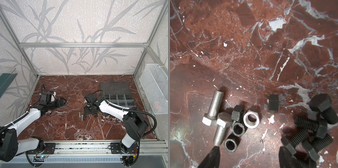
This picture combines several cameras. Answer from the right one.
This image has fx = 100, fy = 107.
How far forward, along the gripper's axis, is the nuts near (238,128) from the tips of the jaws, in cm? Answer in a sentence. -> To be level with the nuts near (238,128), the gripper must still advance 6 centimeters.
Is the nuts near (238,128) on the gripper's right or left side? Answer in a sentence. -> Horizontally, the nuts near (238,128) is offset from the gripper to the left.
